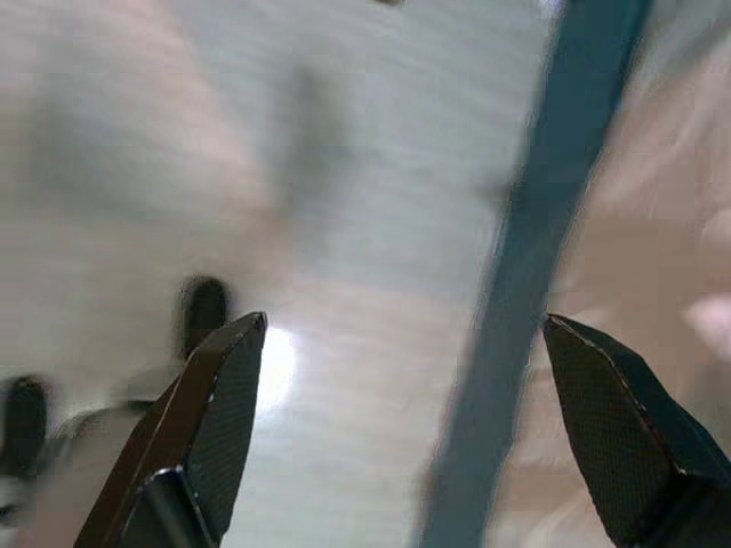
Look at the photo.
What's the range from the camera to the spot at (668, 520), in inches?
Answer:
2.7 in.
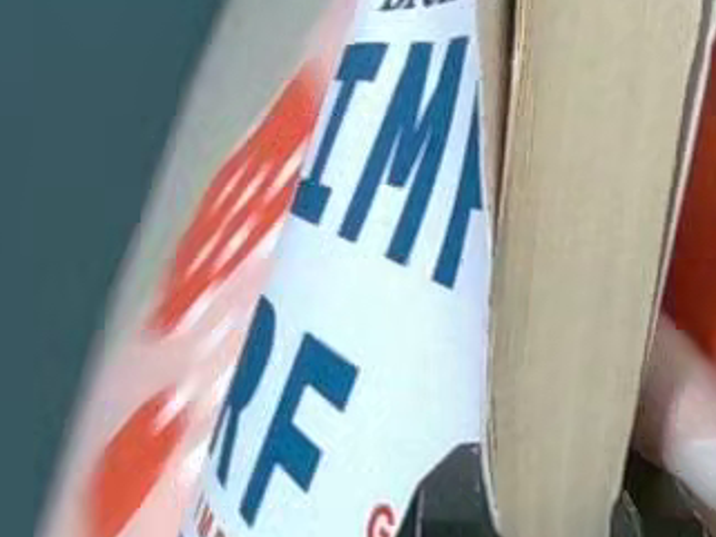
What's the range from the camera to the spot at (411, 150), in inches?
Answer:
6.2 in.
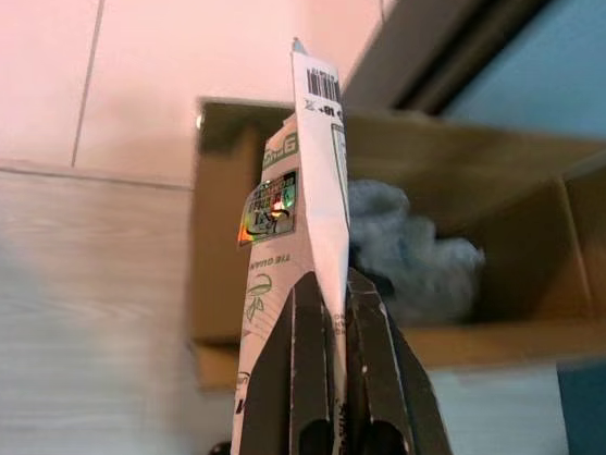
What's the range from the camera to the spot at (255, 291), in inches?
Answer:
5.1 in.
